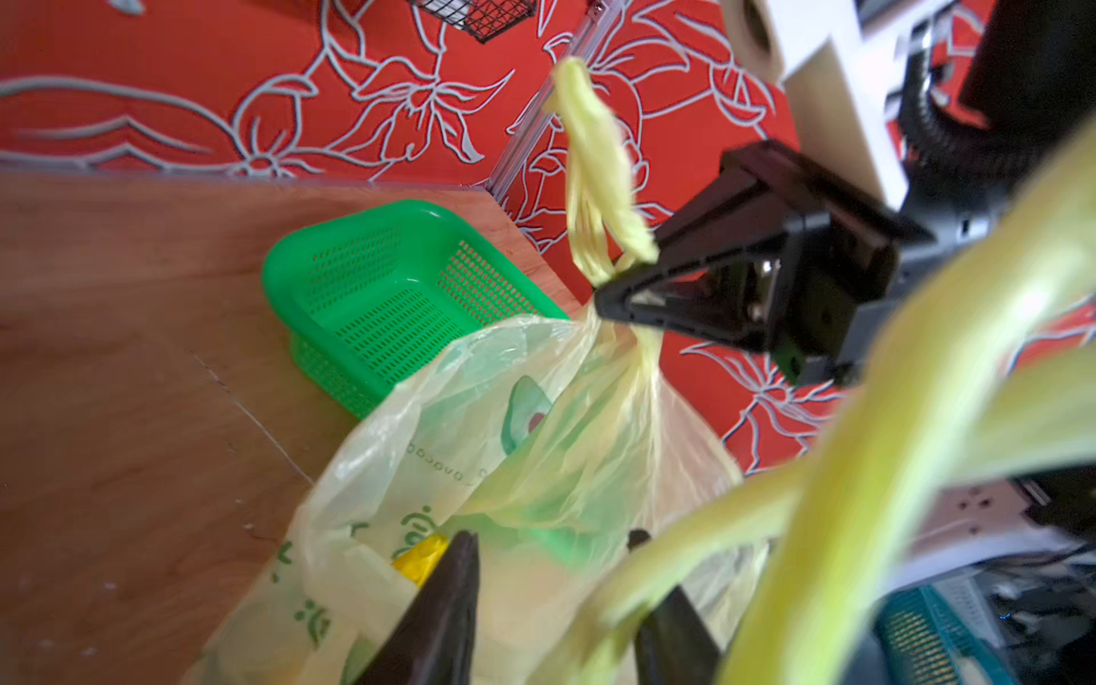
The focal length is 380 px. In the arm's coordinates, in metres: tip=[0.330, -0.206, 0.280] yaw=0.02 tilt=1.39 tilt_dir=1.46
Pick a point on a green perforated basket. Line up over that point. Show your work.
Green perforated basket: at (386, 281)
Going straight down, the gripper lands: below the picture
Gap right in the picture ≈ -0.082 m
Gap up in the picture ≈ 0.351 m
Picture right, in the arm's axes = (cos(yaw), sin(yaw)) = (cos(0.02), sin(0.02)) = (1.000, 0.020)
Picture up, in the arm's axes = (-sin(yaw), cos(yaw)) = (-0.020, 1.000)
Move = gap right × picture right + gap up × picture up = -0.082 × (1.000, 0.020) + 0.351 × (-0.020, 1.000) = (-0.089, 0.349) m
New position = tip + move = (0.330, -0.206) + (-0.089, 0.349) = (0.241, 0.143) m
Length of the move = √((-0.089)² + 0.349²) = 0.360 m
Lined up before the move (within 0.02 m)? 0.360 ≥ 0.02, so no
